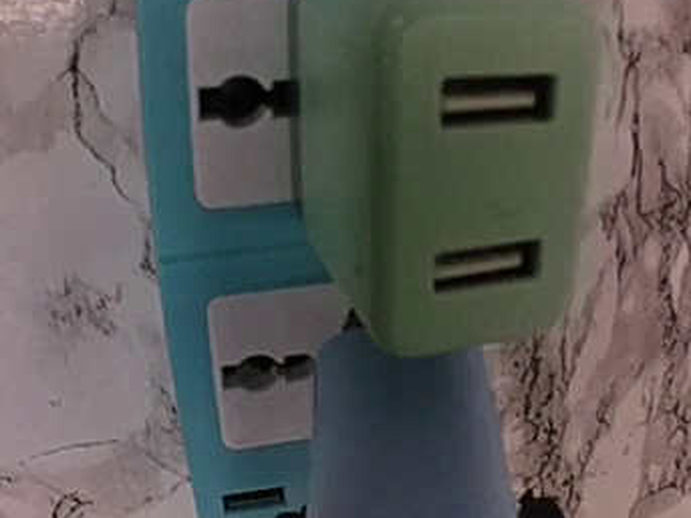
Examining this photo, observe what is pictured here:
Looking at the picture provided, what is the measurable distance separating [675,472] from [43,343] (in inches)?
8.44

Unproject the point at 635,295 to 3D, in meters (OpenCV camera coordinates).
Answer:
(0.081, 0.011, 0.184)

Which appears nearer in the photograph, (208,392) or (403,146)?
(403,146)

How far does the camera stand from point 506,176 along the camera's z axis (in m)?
0.07

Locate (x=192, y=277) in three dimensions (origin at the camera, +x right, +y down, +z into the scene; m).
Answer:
(-0.025, 0.003, 0.114)

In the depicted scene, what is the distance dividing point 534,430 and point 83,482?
12.5 centimetres

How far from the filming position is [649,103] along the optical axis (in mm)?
159

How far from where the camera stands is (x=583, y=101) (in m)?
0.07

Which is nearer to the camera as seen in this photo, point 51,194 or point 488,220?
point 488,220

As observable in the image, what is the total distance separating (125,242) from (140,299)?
1.3 cm

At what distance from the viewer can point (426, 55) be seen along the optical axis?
0.06m

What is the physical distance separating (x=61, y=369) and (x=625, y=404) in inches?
6.37

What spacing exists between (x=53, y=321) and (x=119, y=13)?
6.7cm

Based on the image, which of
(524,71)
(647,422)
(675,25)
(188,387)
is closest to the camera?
(524,71)

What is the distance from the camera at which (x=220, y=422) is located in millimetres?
128

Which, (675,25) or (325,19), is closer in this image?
(325,19)

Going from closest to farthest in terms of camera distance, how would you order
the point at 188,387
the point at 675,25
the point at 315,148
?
the point at 315,148
the point at 188,387
the point at 675,25

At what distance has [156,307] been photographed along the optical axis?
0.15 m

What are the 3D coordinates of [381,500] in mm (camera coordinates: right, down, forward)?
(4, 30, 82)

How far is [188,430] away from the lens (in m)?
0.13

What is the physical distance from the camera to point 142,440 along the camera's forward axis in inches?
6.31

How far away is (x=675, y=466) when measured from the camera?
0.23 metres

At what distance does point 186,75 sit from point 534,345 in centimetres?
12.1
